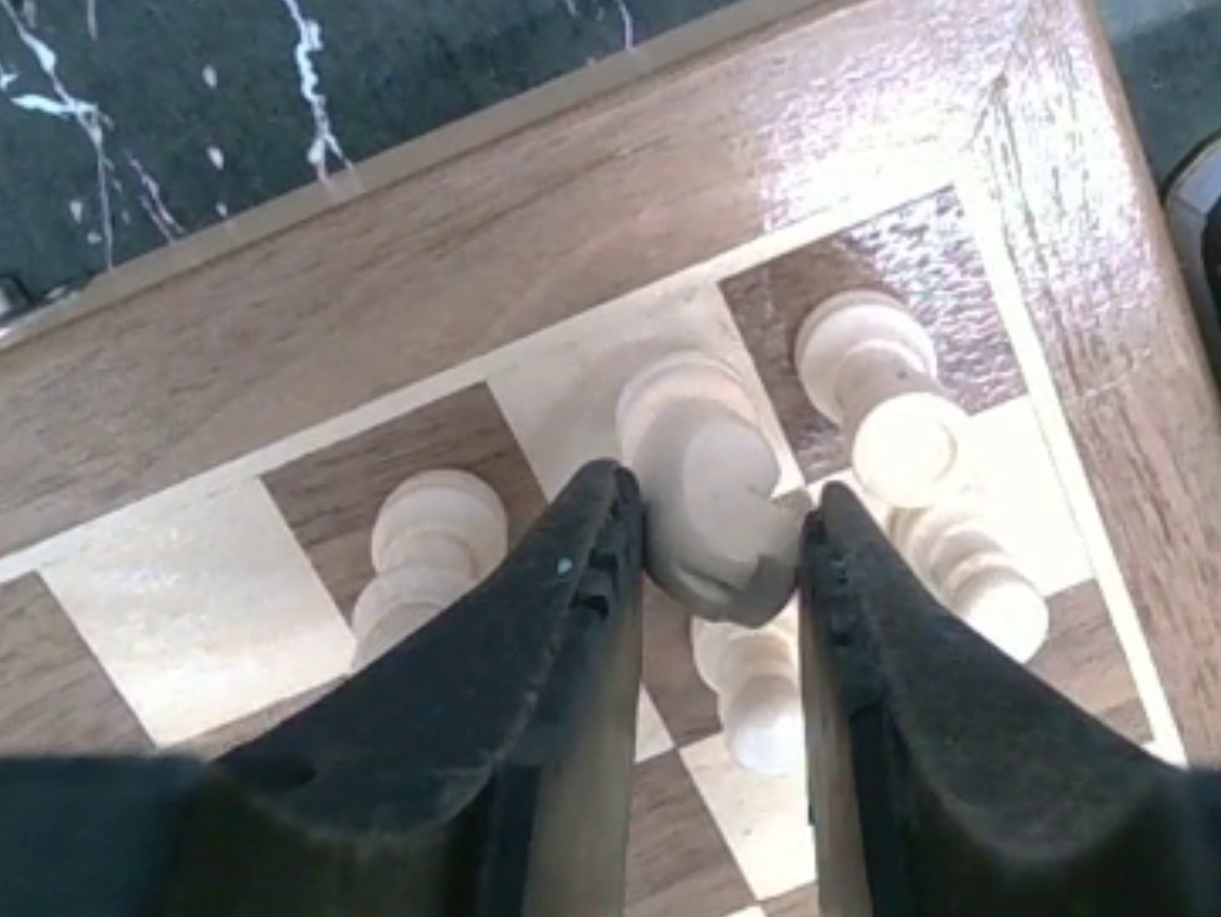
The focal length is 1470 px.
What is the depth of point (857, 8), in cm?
16.7
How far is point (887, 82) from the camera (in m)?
0.170
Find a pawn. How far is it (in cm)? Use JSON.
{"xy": [444, 522], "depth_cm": 17.5}
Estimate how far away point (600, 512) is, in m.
0.127
